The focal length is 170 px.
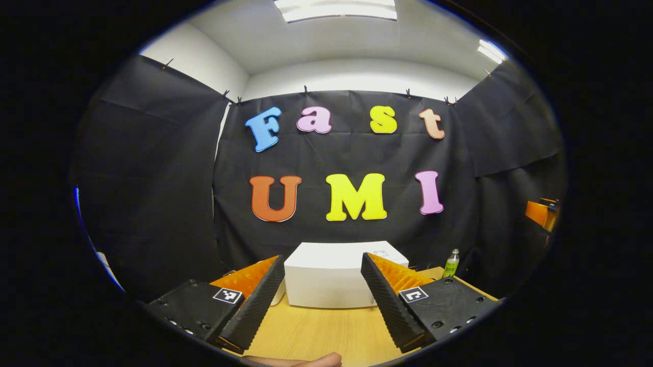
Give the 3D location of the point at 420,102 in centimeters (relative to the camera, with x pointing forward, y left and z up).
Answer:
(91.5, -72.4, 71.8)

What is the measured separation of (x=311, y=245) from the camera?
2.230ft

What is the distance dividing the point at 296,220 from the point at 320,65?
197.3 centimetres

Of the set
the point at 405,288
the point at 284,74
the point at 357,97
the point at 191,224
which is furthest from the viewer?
the point at 284,74

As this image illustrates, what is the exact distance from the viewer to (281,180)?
889 millimetres

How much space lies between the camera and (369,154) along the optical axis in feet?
2.95

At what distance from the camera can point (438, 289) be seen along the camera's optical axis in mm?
61

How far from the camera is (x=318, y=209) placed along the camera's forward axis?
0.87 m

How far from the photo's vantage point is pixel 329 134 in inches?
36.48

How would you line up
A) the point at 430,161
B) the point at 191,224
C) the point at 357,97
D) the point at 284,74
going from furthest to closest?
the point at 284,74
the point at 357,97
the point at 430,161
the point at 191,224

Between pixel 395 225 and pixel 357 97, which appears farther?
pixel 357 97

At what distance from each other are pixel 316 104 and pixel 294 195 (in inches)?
27.52

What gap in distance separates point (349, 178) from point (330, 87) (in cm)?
94.0

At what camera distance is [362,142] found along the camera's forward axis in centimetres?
91.0

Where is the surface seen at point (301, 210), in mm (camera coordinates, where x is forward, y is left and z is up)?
(874, 121, -147)

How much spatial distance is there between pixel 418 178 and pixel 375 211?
341 millimetres

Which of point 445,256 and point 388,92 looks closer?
point 445,256

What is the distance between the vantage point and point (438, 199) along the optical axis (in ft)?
2.63

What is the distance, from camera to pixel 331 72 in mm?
1399

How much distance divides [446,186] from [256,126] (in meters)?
1.30

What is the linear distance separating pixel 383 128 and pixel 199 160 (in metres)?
1.17

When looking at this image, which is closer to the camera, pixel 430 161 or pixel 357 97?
pixel 430 161

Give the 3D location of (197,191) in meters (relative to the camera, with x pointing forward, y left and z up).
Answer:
(0.745, 0.740, -0.032)
